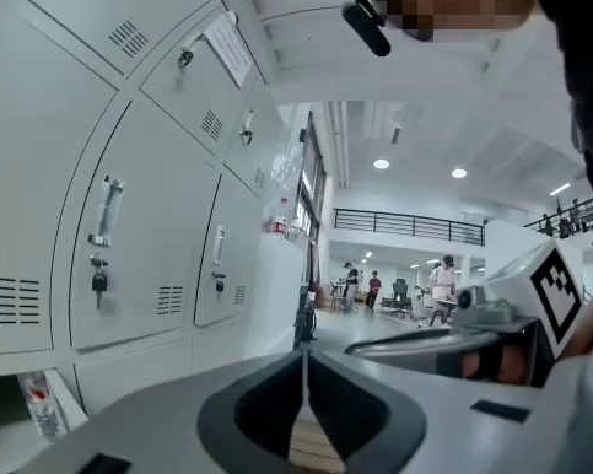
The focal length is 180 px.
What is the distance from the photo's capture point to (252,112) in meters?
0.604

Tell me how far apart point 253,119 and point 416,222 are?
17.032 ft

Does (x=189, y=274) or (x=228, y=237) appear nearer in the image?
(x=189, y=274)

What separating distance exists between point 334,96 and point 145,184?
1685 mm

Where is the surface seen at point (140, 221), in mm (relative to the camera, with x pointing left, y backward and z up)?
(286, -287, 35)

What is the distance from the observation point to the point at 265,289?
28.95 inches

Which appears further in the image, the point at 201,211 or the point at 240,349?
the point at 240,349

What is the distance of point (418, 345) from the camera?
0.094m

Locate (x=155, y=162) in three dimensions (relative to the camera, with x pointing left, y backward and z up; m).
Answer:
(0.272, -0.305, 0.150)

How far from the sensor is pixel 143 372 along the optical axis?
256 millimetres

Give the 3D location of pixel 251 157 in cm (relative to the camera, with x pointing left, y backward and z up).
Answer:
(16.1, -63.6, 28.4)

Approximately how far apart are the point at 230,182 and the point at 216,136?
0.443 ft

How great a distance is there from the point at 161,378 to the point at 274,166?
88.8 cm

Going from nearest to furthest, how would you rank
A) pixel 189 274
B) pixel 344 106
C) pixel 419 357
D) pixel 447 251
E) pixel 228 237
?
1. pixel 419 357
2. pixel 189 274
3. pixel 228 237
4. pixel 344 106
5. pixel 447 251

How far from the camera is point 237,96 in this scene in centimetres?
51.4

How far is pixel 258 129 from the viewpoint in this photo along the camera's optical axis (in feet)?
2.174

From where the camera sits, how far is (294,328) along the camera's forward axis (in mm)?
1080

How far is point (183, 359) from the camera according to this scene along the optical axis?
366mm

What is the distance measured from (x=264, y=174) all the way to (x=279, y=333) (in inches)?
29.43

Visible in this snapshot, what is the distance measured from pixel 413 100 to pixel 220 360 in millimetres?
2050

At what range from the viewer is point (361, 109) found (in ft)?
11.454

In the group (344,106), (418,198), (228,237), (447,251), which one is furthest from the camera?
(418,198)

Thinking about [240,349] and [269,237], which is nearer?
[240,349]
